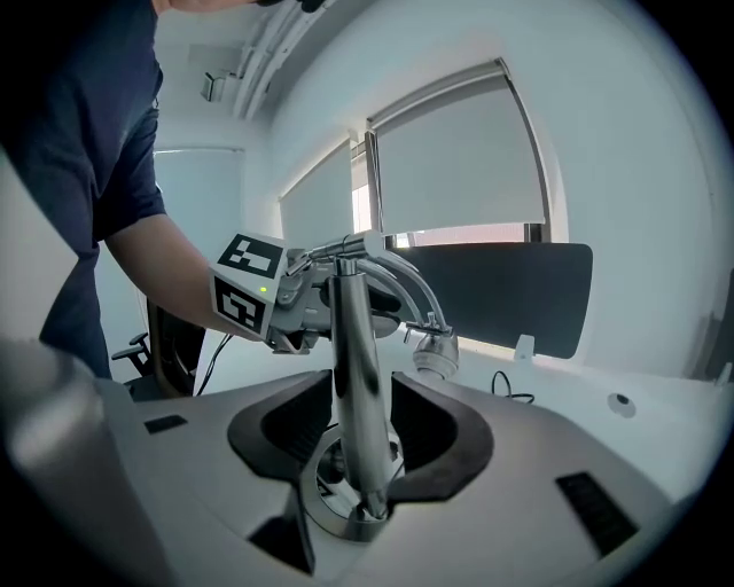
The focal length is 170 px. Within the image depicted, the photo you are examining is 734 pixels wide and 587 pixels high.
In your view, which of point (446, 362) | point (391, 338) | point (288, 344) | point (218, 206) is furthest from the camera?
point (218, 206)

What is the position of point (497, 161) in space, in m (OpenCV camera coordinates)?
(0.473, -0.473, 0.449)

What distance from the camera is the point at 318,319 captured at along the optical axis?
0.545ft

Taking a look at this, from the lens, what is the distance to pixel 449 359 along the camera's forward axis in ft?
0.635

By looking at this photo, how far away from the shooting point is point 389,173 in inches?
30.85

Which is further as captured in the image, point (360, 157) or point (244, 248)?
point (360, 157)

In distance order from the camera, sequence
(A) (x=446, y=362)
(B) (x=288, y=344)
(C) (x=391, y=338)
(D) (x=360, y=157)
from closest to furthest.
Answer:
(B) (x=288, y=344) → (A) (x=446, y=362) → (C) (x=391, y=338) → (D) (x=360, y=157)

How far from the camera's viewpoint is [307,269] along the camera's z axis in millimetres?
193

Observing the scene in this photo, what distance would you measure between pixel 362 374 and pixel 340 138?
4.241 ft

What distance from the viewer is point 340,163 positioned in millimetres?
949

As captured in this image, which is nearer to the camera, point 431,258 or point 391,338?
point 431,258

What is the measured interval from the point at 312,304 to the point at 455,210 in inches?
27.15

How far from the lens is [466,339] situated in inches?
16.35

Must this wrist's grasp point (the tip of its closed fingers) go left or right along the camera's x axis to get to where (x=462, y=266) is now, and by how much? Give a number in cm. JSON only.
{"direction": "right", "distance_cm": 24.3}

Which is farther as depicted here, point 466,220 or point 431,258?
point 466,220

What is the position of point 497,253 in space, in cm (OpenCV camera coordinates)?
(29.0, -8.3, 32.7)

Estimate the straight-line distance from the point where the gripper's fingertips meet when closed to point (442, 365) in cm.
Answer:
13.5

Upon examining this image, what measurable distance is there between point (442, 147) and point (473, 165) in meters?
0.165

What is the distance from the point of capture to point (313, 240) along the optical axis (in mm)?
1304

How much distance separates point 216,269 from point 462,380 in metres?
0.415

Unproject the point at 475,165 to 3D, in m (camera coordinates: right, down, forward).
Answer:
(0.414, -0.479, 0.509)

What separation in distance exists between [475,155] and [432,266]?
513 millimetres

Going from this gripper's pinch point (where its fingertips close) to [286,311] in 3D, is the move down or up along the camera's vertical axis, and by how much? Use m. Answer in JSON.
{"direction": "up", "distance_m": 0.034}

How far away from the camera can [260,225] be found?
66.10 inches

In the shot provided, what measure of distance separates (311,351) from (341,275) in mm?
429

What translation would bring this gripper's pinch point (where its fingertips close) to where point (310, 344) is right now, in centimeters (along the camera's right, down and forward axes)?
(-6.5, 1.5, 10.4)

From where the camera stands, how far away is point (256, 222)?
1.646 metres
